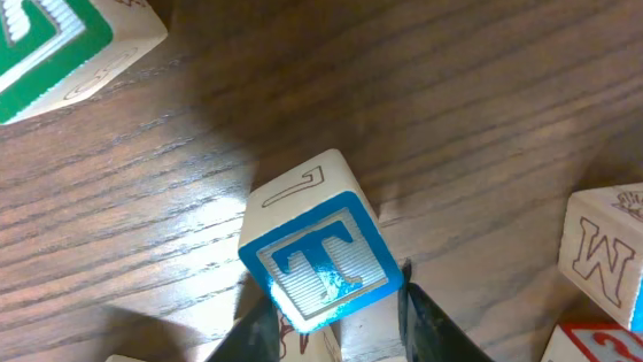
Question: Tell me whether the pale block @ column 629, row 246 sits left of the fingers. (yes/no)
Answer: No

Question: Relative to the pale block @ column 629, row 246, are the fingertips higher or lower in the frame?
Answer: In the frame, the fingertips appear lower than the pale block @ column 629, row 246.

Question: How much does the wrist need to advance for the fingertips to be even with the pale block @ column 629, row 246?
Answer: It's 1.1 cm.

